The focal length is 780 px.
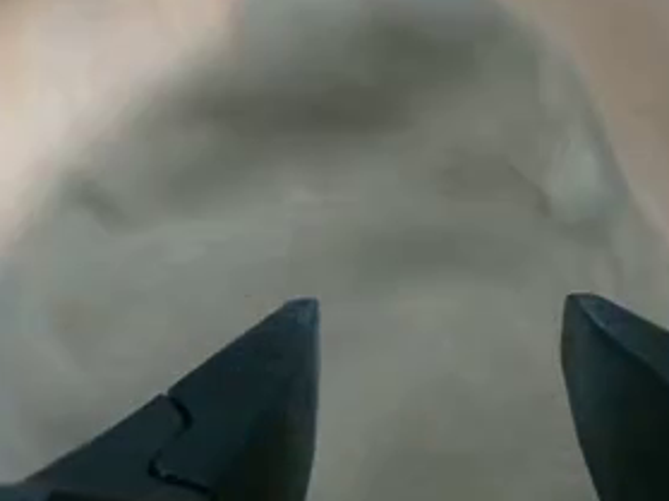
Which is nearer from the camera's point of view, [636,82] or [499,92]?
[499,92]

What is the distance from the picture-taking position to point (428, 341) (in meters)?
0.180

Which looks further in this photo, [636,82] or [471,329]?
[636,82]

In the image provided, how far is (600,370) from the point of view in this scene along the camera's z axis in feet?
0.301

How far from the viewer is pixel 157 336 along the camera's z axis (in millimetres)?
199

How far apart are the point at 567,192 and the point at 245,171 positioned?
87mm

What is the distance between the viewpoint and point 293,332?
9.2 centimetres

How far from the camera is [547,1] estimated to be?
271 mm

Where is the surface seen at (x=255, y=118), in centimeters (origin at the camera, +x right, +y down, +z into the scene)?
(-2.2, -3.8, 22.1)

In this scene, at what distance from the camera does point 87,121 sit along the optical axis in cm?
28.7

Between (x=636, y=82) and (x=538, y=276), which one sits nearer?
(x=538, y=276)

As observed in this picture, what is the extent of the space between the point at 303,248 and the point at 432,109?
0.173 ft

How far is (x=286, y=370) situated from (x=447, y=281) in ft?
0.363

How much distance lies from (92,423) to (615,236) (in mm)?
134

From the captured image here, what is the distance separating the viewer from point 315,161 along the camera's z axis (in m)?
0.215

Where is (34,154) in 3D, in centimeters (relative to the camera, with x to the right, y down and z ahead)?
(-10.8, -3.5, 28.1)

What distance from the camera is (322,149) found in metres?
0.216
